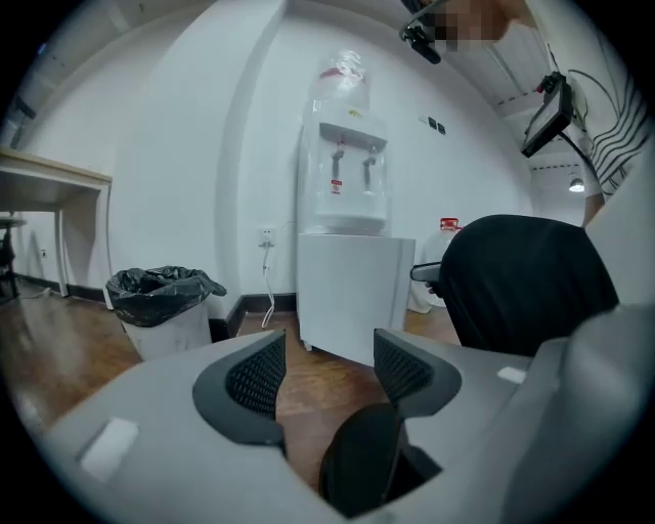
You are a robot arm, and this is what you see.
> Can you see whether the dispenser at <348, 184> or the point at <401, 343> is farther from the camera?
the dispenser at <348, 184>
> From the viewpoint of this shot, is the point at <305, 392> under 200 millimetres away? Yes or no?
no
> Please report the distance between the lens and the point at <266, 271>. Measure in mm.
about 699 millimetres
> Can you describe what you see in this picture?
A fisheye view of a white-walled room shows a water dispenser against the wall, a lined trash bin, a black chair and a wooden-looking floor, with the gripper's dark fingers in front.
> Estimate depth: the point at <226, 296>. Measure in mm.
about 499 millimetres
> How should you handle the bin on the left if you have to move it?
Grip its rim and keep it upright
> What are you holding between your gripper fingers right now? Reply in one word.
Nothing
